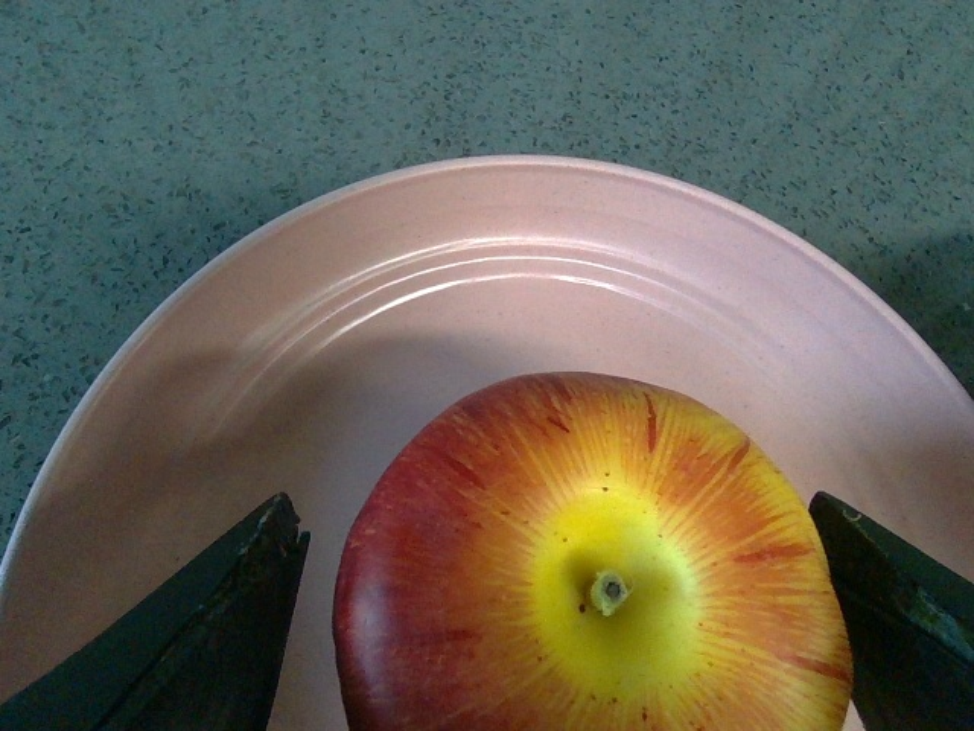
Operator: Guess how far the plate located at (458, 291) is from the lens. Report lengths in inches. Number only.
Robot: 5.8
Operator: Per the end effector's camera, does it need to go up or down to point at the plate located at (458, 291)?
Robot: up
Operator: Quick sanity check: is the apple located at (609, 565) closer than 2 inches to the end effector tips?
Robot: yes
